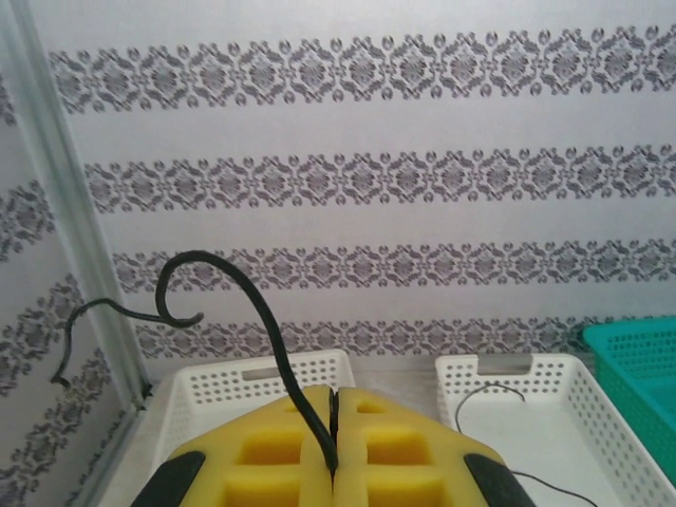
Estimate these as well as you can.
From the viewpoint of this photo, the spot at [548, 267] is 24.0 in away.
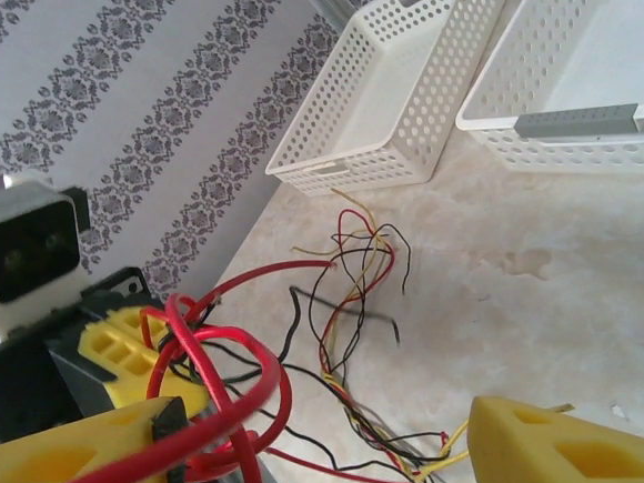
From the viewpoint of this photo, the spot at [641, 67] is 14.5 in away.
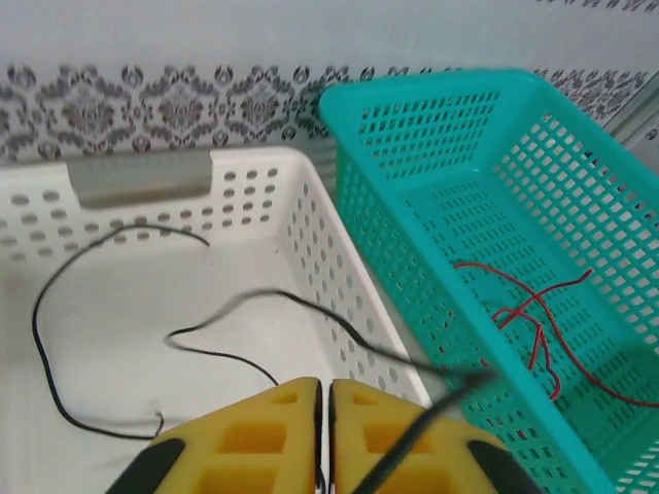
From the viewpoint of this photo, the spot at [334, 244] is 10.0 in away.
